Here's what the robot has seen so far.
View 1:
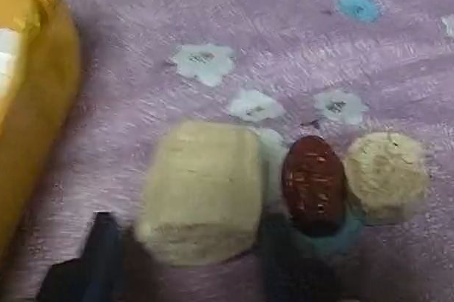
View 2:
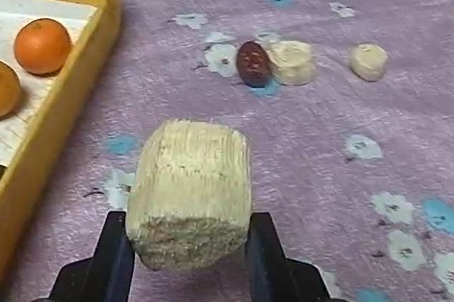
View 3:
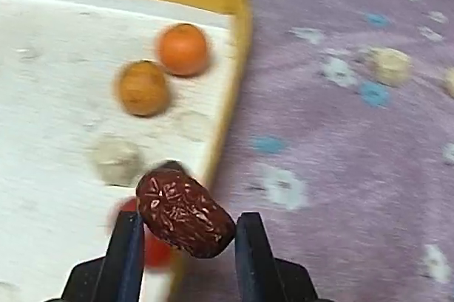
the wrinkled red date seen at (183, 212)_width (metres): 0.017
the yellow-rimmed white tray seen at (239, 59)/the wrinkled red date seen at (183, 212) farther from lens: yellow-rimmed white tray
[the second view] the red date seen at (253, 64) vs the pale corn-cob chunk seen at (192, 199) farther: red date
